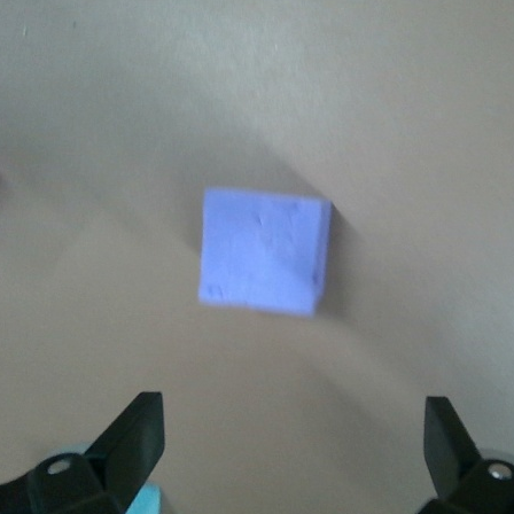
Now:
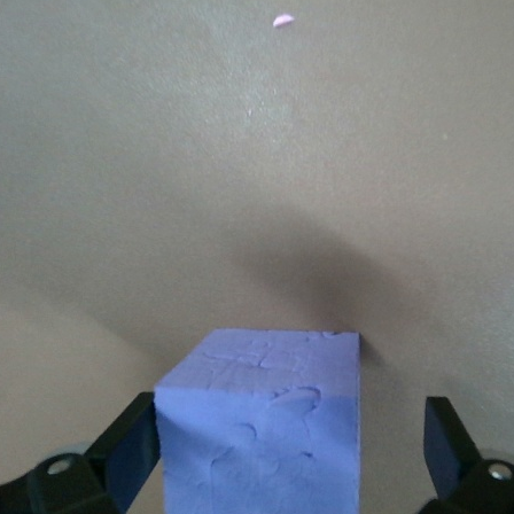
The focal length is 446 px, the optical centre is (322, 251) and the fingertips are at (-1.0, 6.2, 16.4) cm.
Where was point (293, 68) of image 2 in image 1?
[307, 22]
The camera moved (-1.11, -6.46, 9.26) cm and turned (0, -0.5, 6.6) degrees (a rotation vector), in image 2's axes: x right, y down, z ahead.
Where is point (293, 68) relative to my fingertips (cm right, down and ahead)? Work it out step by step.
Match in image 1: (307, 22)
Lens distortion: small
With the camera's turn undone = (307, 22) rotated by (0, 0.5, -6.6) degrees = (285, 25)
Shift in y = 25 - 68 = -43 px
Pixels from centre = 25 - 251 = -226 px
Depth = (focal length * move down - pixels from centre * move ahead) / shift = (446 * (-6.46) - (-226) * 9.26) / (-43) = (-2881.16 - (-2092.76)) / (-43) = -788.4 / (-43) = 18.3 cm
Right of the camera = (x - centre x) * depth / focal length = (293 - 322) * 18.3 / 446 = -1.2 cm
Down from the camera = (y - centre y) * depth / focal length = (68 - 251) * 18.3 / 446 = -7.5 cm
Offset = (right, down, depth) - fingertips = (-1.2, -7.5, 18.3) - (-1.0, 6.2, 16.4) = (-0.2, -13.7, 1.9) cm
Is that point where the fingertips would close? no
